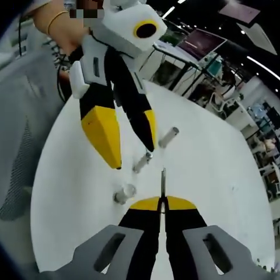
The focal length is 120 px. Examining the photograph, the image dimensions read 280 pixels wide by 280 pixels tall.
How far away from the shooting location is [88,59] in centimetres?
8.5

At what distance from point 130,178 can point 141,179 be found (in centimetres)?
2.4

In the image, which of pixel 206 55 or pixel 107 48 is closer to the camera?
pixel 107 48

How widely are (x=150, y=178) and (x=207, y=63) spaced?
1913mm

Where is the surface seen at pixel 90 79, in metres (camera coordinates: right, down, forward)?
(-0.042, -0.048, 0.085)

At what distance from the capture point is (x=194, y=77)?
170.9 cm

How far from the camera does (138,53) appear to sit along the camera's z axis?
0.440ft

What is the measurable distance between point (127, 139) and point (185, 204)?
223 mm

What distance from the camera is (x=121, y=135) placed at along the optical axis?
29.1 cm

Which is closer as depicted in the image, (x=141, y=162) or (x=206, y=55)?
(x=141, y=162)

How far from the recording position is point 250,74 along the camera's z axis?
3403 mm

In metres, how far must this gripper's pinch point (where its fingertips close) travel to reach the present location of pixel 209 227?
0.078

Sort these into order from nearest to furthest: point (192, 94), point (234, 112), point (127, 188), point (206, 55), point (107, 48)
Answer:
1. point (107, 48)
2. point (127, 188)
3. point (206, 55)
4. point (192, 94)
5. point (234, 112)

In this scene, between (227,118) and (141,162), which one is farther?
(227,118)

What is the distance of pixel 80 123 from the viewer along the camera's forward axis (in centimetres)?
26.0

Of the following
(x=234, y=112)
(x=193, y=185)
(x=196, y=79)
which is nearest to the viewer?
(x=193, y=185)

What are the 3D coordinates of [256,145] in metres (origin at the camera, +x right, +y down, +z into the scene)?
(3.646, 0.158, 2.622)

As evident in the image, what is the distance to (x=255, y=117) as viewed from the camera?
2.839 m

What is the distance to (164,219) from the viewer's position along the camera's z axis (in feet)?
0.670

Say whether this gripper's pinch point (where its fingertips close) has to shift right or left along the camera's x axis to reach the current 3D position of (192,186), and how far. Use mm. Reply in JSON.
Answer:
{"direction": "right", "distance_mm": 107}

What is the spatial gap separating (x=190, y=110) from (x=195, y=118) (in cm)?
5.1

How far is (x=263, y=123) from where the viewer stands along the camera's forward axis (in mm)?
2295

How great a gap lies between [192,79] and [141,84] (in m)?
2.043

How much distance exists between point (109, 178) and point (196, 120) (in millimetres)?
455

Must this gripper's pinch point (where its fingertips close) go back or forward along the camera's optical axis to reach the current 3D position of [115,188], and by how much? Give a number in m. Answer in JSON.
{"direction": "forward", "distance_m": 0.091}

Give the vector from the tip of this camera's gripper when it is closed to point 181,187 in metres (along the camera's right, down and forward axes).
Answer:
(0.073, 0.051, 0.147)

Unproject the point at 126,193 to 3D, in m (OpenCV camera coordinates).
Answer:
(-0.020, 0.071, 0.155)
